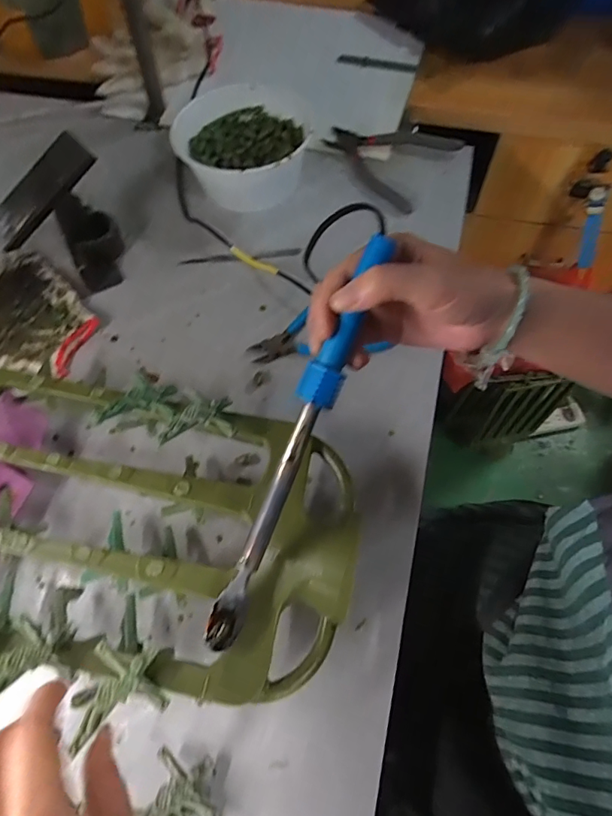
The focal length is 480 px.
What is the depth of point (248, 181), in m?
0.575
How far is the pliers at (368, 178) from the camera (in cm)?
62.8
